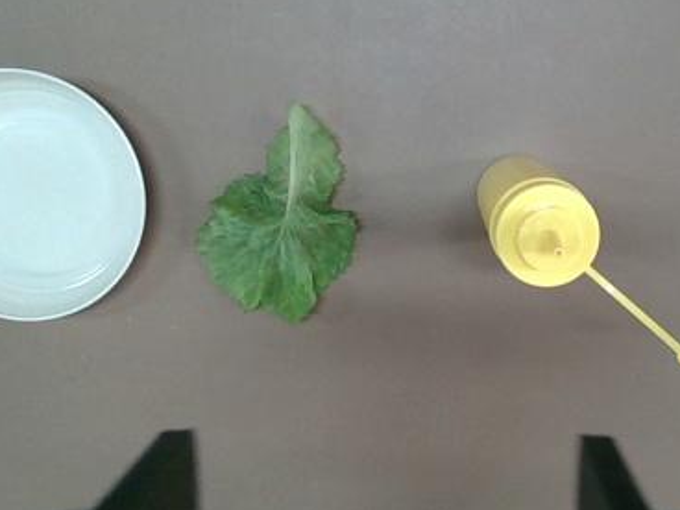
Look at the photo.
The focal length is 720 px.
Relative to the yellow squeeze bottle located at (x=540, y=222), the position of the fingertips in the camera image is lower.
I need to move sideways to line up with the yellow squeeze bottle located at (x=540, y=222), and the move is 70 millimeters to the right.
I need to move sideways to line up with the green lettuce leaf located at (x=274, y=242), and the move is 116 millimeters to the left.
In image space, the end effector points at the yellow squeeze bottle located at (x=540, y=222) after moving up.
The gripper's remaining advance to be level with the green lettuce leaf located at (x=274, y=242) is 398 millimeters.
